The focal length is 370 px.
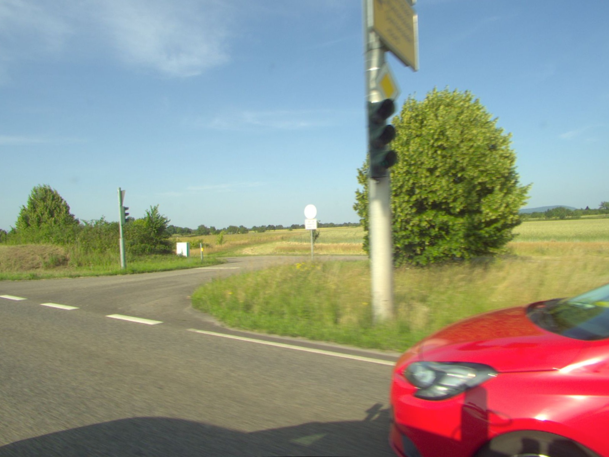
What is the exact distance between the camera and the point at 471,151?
13.5 metres

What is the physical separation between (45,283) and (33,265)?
8.50 meters

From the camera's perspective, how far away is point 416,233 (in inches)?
536

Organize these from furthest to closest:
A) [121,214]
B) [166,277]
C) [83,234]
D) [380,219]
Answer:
[83,234], [121,214], [166,277], [380,219]

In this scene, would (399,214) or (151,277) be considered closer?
(399,214)

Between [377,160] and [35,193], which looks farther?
[35,193]

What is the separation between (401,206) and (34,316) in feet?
35.4

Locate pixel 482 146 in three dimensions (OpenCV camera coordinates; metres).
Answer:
(6.17, -2.74, 12.97)

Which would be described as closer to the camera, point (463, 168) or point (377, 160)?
point (377, 160)

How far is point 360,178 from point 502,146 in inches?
212

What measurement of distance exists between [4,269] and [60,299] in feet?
44.7

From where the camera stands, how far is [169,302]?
9.19 meters

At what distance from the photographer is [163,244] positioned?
26555mm

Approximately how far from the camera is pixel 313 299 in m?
7.11

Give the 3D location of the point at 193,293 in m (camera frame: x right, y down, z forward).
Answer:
(-3.18, 1.78, 10.69)

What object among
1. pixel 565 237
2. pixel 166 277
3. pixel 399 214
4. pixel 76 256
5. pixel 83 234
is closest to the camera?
pixel 399 214

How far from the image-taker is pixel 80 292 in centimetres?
1145

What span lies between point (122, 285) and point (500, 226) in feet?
43.7

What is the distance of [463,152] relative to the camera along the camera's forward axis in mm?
13096

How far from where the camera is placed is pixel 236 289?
8729 mm

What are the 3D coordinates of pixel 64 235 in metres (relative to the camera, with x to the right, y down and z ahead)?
(-15.18, 0.46, 23.67)

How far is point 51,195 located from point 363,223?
32869mm

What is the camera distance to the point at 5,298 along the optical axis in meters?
10.6
